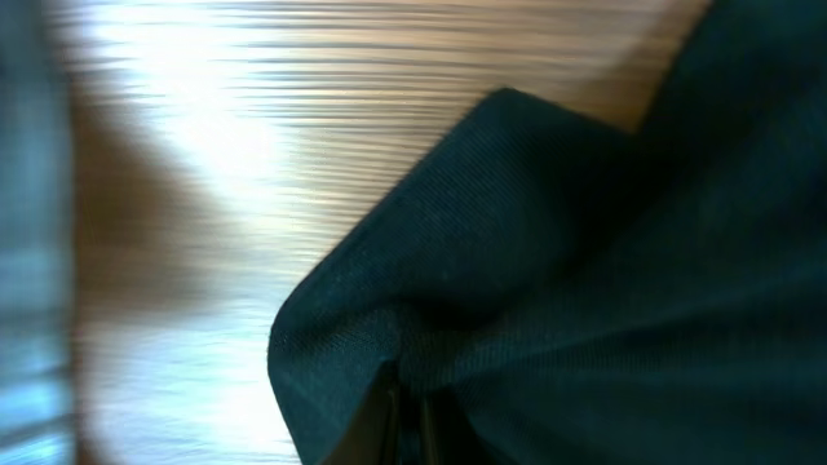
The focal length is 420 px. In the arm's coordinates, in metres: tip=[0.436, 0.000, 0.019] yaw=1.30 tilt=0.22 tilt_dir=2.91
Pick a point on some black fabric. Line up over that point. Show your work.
Black fabric: at (578, 275)
Spot straight below the gripper: (411, 333)
Gap right in the image ≈ 0.045 m
Gap up in the image ≈ 0.017 m
Image right, in the arm's axes = (cos(yaw), sin(yaw)) = (cos(1.30), sin(1.30)) = (0.267, 0.964)
Image up, in the arm's axes = (-sin(yaw), cos(yaw)) = (-0.964, 0.267)
Move = gap right × image right + gap up × image up = 0.045 × (0.267, 0.964) + 0.017 × (-0.964, 0.267) = (-0.004, 0.048) m
New position = tip + move = (0.436, 0.000) + (-0.004, 0.048) = (0.432, 0.048) m
Distance to move = √((-0.004)² + 0.048²) = 0.048 m
Lined up already (within 0.02 m)? 0.048 ≥ 0.02, so no
